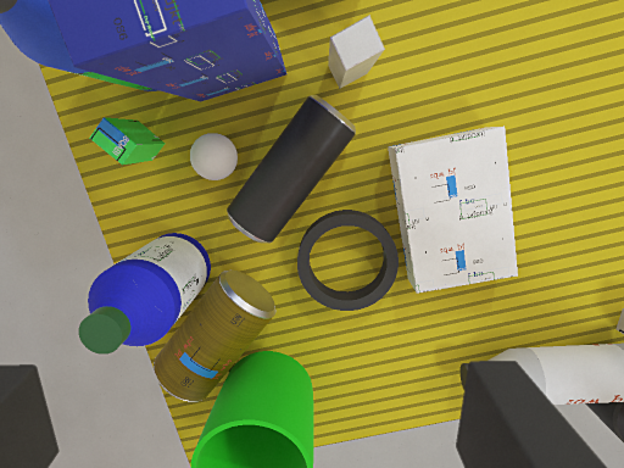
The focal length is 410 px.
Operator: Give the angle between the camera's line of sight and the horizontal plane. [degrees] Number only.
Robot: 76
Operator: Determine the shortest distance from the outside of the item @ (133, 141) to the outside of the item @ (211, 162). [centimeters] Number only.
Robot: 3.2
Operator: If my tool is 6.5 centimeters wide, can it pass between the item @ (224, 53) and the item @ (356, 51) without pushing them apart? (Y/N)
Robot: N
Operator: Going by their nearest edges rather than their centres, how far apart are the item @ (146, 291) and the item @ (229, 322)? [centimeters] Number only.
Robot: 0.5
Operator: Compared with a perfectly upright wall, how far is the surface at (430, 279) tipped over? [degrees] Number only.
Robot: 90
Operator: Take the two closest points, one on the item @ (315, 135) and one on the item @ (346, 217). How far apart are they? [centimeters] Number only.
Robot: 2.2
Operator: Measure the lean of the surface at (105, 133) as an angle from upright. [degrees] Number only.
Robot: 90
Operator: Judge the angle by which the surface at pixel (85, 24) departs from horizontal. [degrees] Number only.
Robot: 0
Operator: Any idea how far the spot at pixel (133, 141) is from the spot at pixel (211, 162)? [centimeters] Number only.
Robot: 6.4
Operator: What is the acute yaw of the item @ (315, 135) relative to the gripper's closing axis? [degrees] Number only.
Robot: 53
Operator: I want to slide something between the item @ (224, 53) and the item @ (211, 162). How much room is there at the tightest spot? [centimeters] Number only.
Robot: 3.1
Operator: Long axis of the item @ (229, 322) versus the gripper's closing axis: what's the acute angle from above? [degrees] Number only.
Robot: 52
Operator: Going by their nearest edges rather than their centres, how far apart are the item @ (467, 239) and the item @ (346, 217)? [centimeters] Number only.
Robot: 0.9
